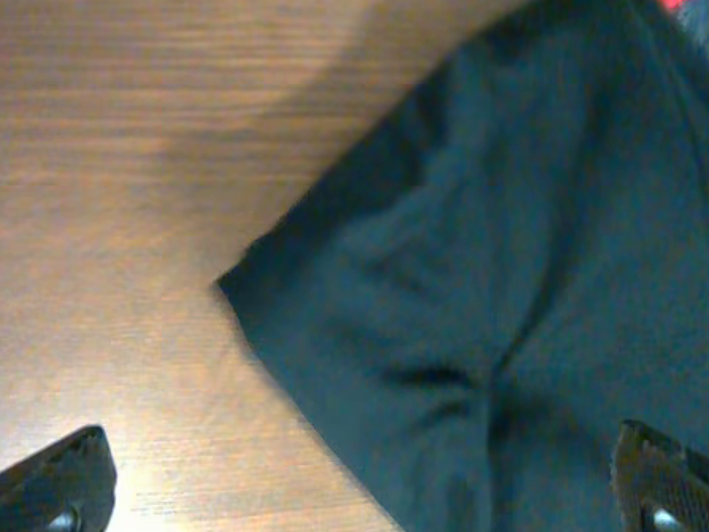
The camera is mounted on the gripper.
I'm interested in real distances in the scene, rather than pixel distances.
So how far is the point at (x=267, y=224) from the point at (x=67, y=494)? Round it. Answer: roughly 5in
Is the point at (x=67, y=494) farther from the camera than the point at (x=189, y=48), or is it the other way around? Answer: the point at (x=189, y=48)
Depth of the point at (x=134, y=432) from the viewer? Round it. Answer: roughly 8in
Camera-to-point at (x=676, y=269) range? Round it. Answer: roughly 8in
Checking: how far is the point at (x=322, y=351) from my camera right now? Round it. Answer: roughly 8in
